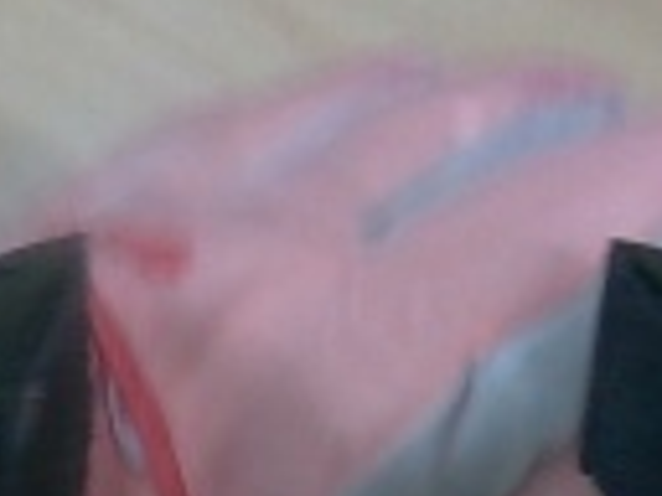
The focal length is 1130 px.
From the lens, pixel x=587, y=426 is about 0.103 meters away.
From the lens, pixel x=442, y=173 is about 0.144 meters away.
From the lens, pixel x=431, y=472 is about 0.115 meters away.
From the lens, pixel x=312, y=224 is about 0.138 meters away.
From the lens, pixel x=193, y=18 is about 0.272 meters away.
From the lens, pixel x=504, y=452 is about 0.120 meters away.
